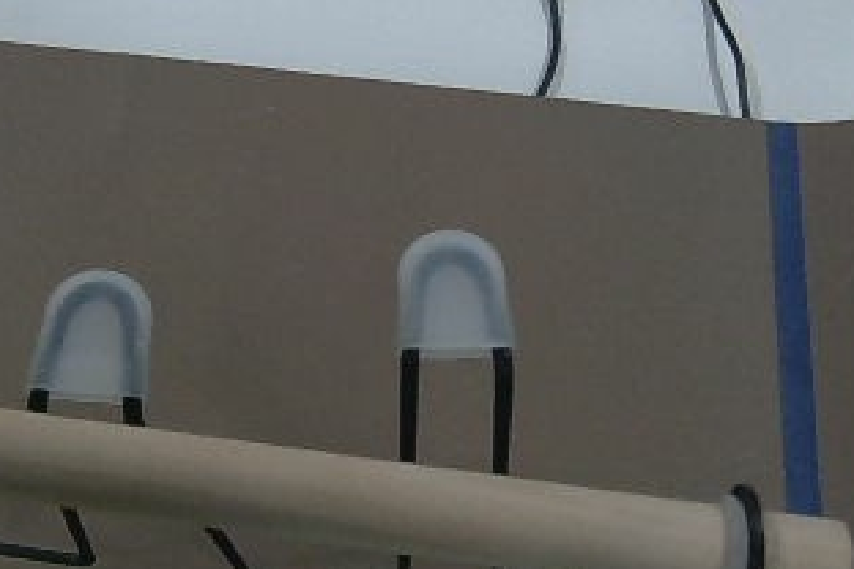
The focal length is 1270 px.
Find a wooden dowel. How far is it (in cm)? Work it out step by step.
Pixel: (644, 543)
Edge pixels: (79, 504), (90, 423)
Size in the image = √((90 - 79)² + (504 - 423)²) = 82 px
Real size ≈ 1.2 cm
Depth = focal length × real size / size in the image = 1270 × 1.2 / 82 = 18.6 cm
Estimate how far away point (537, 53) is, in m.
0.595
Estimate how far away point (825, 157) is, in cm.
43.6
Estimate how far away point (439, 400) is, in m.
0.394
